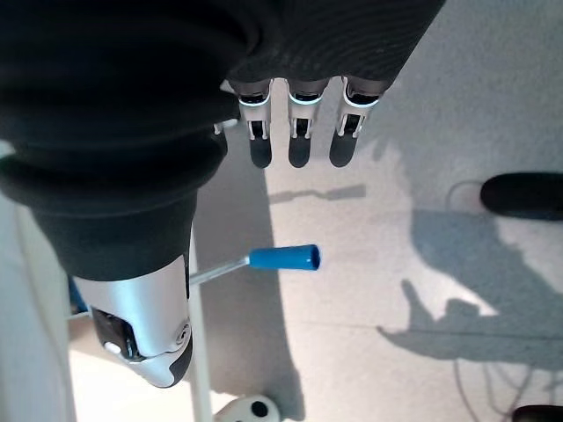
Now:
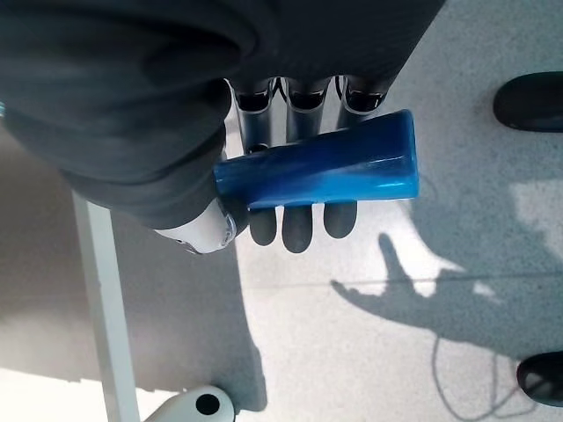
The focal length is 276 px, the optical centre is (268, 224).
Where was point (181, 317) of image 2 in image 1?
[242, 338]
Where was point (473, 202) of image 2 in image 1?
[466, 270]
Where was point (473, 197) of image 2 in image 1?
[466, 266]
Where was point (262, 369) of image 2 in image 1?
[301, 387]
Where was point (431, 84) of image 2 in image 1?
[429, 177]
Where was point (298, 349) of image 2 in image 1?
[328, 375]
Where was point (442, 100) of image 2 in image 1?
[437, 189]
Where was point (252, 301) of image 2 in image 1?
[293, 332]
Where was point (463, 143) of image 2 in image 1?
[455, 223]
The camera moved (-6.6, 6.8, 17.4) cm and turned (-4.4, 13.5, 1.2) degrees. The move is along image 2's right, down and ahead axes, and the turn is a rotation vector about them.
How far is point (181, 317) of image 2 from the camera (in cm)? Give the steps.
In image 1: (242, 338)
Lens distortion: small
Without the rotation = (242, 338) rotated by (4.4, -13.5, -1.2) degrees = (178, 320)
Shift in x = 178 - 181 = -3 px, too small to triangulate
Estimated depth ≈ 59.8 cm
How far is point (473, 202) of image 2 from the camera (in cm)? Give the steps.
In image 1: (466, 270)
Lens distortion: small
Without the rotation = (466, 270) rotated by (4.4, -13.5, -1.2) degrees = (380, 241)
Shift in x = 380 - 473 = -93 px
Pixels from centre = 380 - 268 = 112 px
Depth = (focal length * move right - pixels from centre * move ahead) / shift = (276 * (-6.6) - 112 * 17.4) / (-93) = (-1821.6 - 1948.8) / (-93) = -3770.4 / (-93) = 40.5 cm
